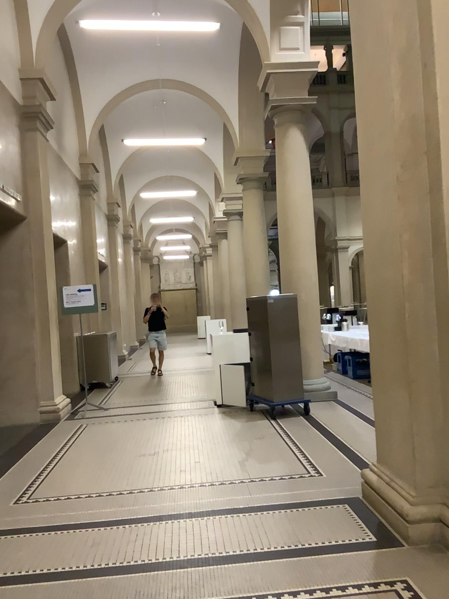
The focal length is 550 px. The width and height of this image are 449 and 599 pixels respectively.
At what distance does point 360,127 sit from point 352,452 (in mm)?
2767

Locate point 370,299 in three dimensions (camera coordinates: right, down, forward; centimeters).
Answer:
(92, 0, 348)

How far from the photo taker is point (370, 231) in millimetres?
3390

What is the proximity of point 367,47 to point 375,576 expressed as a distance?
10.2ft

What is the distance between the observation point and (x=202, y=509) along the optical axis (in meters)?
3.77

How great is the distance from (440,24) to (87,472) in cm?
415

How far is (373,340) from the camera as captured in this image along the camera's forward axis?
11.5 feet

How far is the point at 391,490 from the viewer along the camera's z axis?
334 cm

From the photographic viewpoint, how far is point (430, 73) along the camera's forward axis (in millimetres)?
3119

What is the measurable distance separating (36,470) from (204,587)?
2.60 m

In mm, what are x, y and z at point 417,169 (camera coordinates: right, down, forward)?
(1098, -740, 3153)

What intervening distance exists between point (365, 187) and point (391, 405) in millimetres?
1365

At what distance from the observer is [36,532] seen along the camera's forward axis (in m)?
3.56

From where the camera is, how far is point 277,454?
4.90 meters

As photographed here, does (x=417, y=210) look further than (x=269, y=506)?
No

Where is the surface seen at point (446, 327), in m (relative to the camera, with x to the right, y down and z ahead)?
(1.25, 0.16, 3.11)

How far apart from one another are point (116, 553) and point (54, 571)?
35 centimetres

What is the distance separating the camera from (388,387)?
3.43m

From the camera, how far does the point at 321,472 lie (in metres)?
4.37
